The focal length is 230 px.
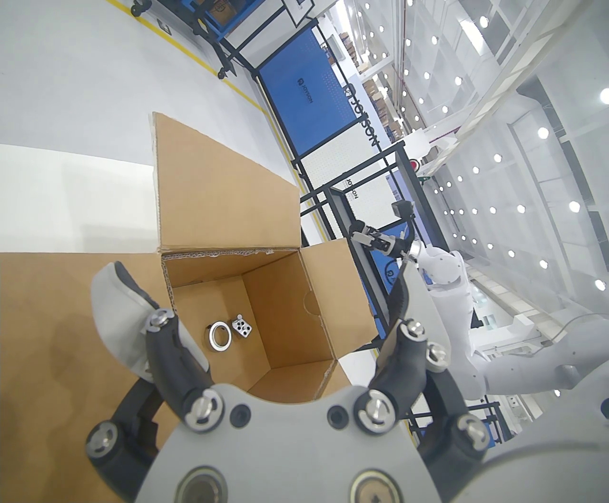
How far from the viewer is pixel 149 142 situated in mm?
1219

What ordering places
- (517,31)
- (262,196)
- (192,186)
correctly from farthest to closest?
1. (517,31)
2. (262,196)
3. (192,186)

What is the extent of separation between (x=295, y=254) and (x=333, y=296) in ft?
0.379

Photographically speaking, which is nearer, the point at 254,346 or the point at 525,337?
the point at 254,346

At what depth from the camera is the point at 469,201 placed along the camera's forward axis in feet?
16.990

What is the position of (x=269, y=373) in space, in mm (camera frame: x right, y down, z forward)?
(-45, 245, 471)

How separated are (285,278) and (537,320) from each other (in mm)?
6204

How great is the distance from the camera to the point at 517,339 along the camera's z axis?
4.126 m

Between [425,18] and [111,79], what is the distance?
16.284ft

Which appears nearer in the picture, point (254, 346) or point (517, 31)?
point (254, 346)

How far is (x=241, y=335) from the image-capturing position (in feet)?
1.410

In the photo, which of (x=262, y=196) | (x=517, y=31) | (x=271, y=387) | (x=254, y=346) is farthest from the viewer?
(x=517, y=31)

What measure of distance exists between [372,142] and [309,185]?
3.296 ft

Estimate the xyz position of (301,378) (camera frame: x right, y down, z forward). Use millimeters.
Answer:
(19, 217, 398)

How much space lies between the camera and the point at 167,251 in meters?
0.205

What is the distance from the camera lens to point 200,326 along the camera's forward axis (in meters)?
0.378

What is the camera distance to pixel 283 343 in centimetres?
48.0

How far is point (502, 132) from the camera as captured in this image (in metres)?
3.852

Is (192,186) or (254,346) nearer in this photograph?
(192,186)

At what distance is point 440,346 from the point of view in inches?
3.39

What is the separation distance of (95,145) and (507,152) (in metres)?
5.838

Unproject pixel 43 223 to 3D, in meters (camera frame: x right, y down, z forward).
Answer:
(-0.288, -0.038, 0.245)

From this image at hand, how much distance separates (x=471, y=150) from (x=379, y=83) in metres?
2.439
